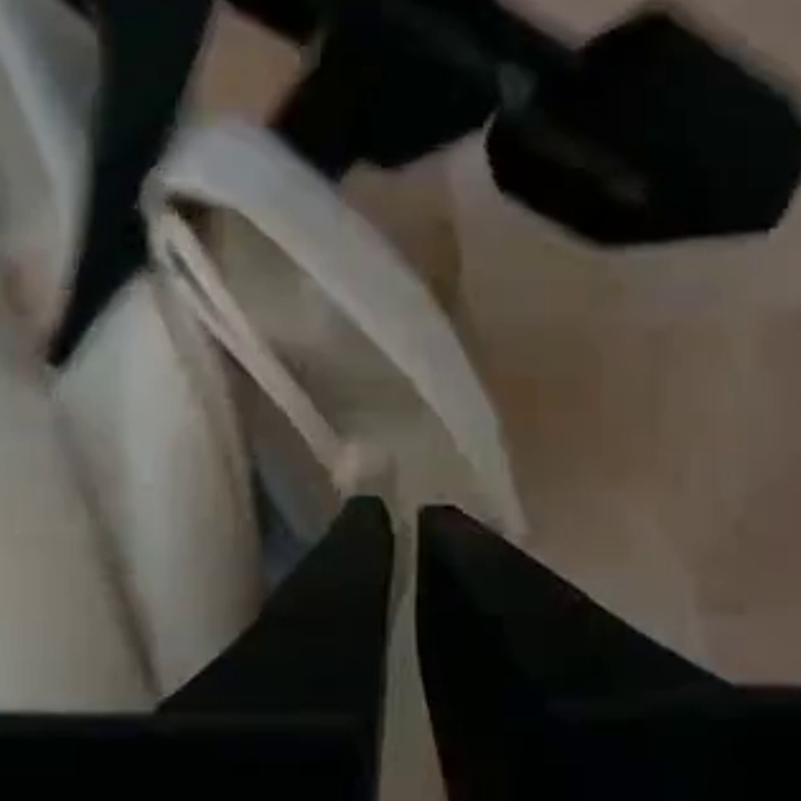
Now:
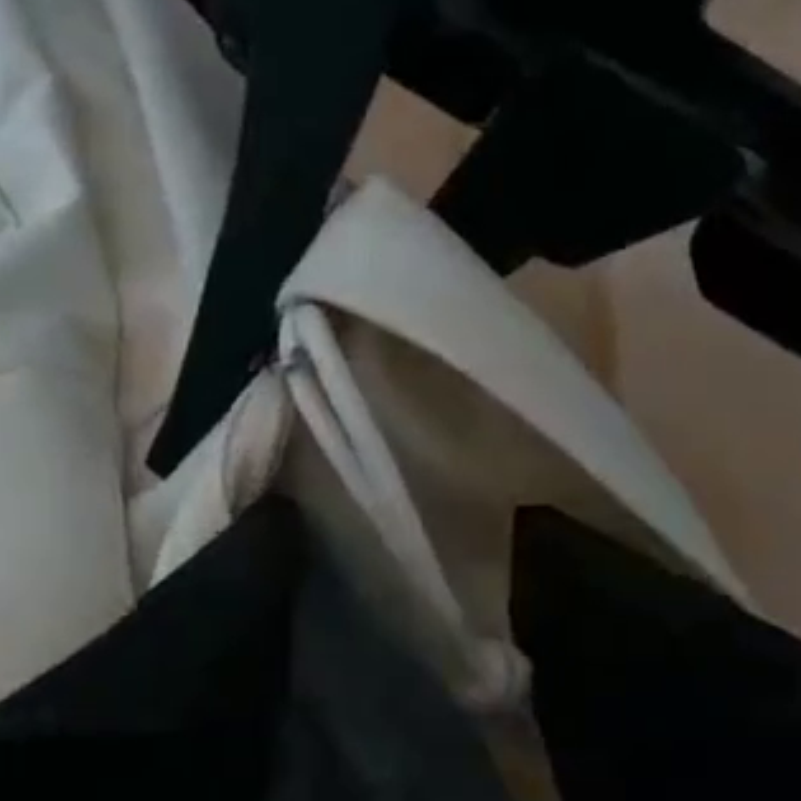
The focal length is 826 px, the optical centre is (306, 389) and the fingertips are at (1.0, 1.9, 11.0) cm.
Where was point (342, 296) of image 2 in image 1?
[197, 191]
